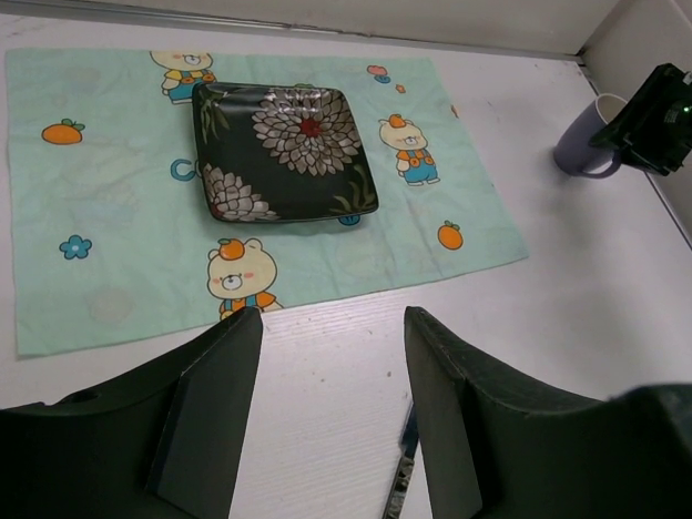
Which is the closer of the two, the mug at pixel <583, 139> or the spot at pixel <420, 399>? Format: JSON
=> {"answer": "spot at pixel <420, 399>"}
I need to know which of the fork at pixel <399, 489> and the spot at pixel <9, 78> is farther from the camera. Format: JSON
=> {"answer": "spot at pixel <9, 78>"}
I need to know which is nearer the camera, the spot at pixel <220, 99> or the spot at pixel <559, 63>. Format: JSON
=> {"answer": "spot at pixel <220, 99>"}
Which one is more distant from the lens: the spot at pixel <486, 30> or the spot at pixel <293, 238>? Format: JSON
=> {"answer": "spot at pixel <486, 30>"}
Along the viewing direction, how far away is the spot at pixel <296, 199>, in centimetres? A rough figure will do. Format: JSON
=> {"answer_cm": 49}
